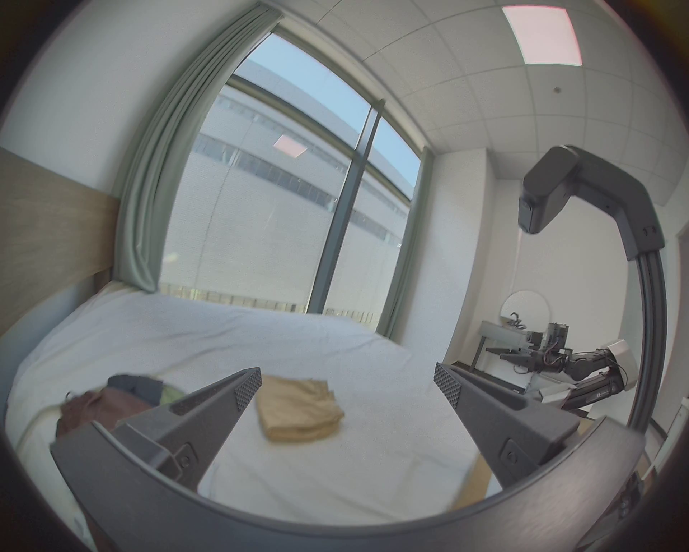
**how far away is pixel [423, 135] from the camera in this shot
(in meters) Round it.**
Its depth is about 2.10m.

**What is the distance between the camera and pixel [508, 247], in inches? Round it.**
Estimated at 81in.

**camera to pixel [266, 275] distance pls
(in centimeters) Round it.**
Estimated at 147cm.

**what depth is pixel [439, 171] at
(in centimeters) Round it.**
Estimated at 228cm.

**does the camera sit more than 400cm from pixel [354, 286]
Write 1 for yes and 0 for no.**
0

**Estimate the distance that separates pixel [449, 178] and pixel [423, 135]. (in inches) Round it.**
Straight line: 28in.

